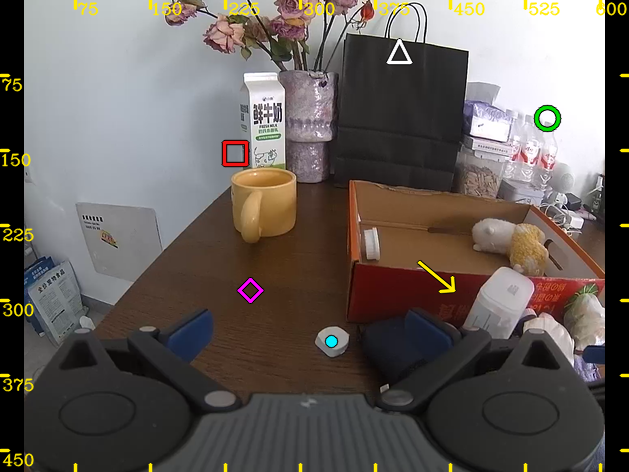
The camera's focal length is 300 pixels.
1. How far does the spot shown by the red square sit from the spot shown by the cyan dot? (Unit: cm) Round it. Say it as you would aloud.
Sixty-two centimetres.
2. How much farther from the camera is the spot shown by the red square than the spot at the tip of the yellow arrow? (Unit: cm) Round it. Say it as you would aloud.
Forty-nine centimetres.
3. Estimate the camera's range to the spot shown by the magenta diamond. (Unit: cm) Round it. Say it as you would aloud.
Thirty-two centimetres.
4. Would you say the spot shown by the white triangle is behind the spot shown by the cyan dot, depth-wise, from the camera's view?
Yes.
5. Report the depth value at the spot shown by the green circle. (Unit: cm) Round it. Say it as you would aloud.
Fifty-seven centimetres.
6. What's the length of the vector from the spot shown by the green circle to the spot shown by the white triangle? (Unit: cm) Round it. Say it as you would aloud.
Forty-five centimetres.
